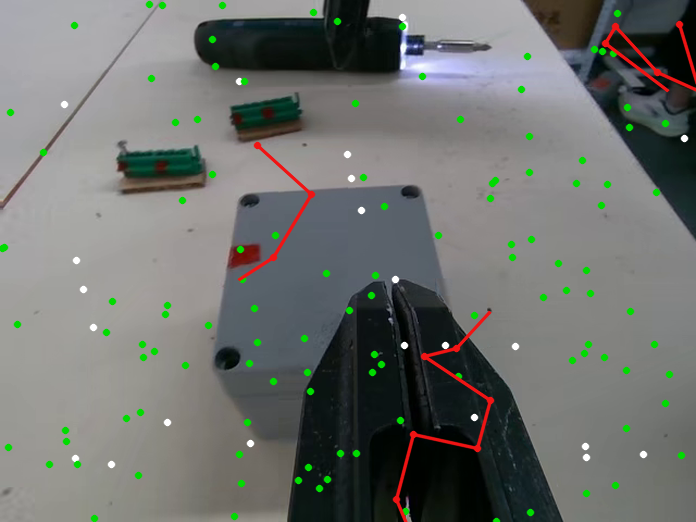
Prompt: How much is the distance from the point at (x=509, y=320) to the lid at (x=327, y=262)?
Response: roughly 9.6 centimetres

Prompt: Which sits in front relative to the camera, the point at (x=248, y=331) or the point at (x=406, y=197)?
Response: the point at (x=248, y=331)

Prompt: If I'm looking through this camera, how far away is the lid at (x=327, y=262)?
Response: roughly 14.3 centimetres

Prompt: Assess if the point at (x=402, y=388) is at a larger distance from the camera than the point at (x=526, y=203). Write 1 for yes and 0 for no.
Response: 0

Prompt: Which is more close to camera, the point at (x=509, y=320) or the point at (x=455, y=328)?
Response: the point at (x=455, y=328)

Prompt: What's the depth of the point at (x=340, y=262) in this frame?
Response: roughly 14.3 centimetres

